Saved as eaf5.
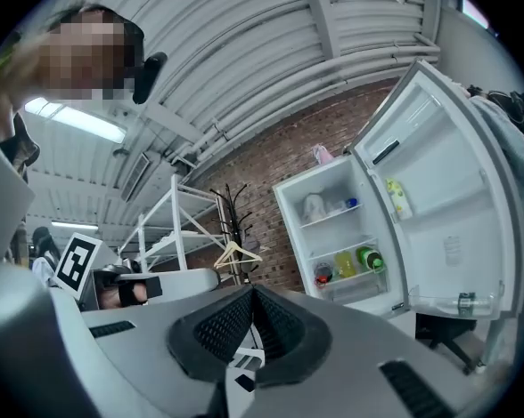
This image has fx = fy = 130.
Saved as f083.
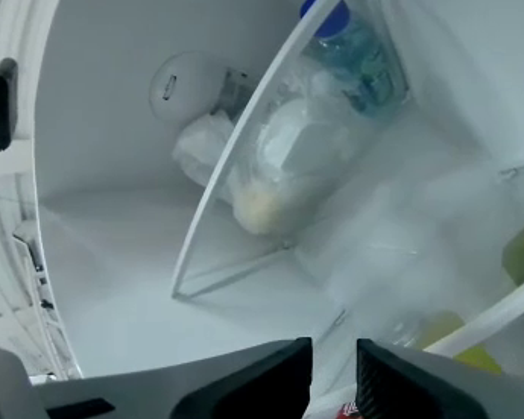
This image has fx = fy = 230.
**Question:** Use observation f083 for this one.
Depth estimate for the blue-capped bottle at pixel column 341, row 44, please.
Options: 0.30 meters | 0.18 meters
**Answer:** 0.18 meters

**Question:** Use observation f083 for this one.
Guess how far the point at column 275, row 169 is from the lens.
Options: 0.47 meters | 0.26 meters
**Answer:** 0.26 meters

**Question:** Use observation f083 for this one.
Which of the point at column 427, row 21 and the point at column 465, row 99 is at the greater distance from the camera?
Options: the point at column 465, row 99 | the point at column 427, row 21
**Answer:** the point at column 465, row 99

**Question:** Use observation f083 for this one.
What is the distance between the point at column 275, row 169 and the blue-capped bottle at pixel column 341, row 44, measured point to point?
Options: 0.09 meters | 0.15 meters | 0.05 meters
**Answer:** 0.15 meters

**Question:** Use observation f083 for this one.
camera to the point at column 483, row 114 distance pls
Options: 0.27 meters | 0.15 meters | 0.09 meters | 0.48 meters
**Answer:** 0.15 meters

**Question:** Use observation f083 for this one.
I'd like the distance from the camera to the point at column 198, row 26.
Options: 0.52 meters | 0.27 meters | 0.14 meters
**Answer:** 0.27 meters

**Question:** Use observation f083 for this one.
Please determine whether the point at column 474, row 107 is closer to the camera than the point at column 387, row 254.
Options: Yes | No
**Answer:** Yes

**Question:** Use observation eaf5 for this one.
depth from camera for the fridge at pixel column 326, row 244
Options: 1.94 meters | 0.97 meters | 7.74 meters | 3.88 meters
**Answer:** 0.97 meters

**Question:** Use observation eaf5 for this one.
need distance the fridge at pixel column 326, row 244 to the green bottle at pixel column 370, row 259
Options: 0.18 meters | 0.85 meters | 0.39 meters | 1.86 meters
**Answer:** 0.39 meters

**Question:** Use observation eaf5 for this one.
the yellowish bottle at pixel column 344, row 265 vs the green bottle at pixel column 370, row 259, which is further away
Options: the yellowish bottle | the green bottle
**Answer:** the yellowish bottle

